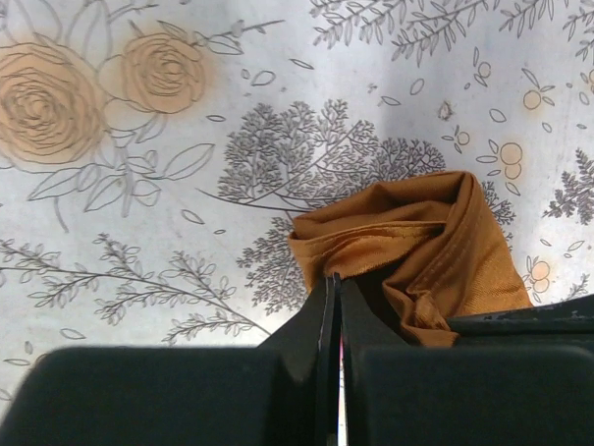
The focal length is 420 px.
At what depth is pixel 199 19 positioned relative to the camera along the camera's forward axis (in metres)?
0.148

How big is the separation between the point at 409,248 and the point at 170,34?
109mm

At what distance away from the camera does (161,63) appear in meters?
0.149

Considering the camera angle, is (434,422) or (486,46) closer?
(434,422)

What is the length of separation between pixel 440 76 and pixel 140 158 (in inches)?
4.61

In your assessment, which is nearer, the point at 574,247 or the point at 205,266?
the point at 205,266

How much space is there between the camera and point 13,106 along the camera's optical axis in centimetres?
14.7

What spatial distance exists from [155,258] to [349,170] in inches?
3.17

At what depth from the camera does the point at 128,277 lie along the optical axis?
0.164 metres

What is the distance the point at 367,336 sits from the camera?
88 mm

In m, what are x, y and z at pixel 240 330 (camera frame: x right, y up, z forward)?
(-0.023, -0.044, 0.174)

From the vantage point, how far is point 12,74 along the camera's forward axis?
14.5cm

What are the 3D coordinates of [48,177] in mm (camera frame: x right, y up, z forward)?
(-84, 15, 153)

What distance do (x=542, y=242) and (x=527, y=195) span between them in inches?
0.98

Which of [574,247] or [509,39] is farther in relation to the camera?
[574,247]

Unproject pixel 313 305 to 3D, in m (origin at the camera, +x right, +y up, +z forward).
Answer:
(0.005, -0.022, 0.112)

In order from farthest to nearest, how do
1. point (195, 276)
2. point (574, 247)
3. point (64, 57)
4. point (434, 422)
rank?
1. point (574, 247)
2. point (195, 276)
3. point (64, 57)
4. point (434, 422)

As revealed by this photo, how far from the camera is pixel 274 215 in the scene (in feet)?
0.544

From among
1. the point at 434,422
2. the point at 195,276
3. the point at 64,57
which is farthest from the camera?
the point at 195,276

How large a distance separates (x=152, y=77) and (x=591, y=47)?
0.178 metres

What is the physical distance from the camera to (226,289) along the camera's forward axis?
17.0 centimetres

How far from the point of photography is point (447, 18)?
158 mm

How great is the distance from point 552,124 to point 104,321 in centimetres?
20.1
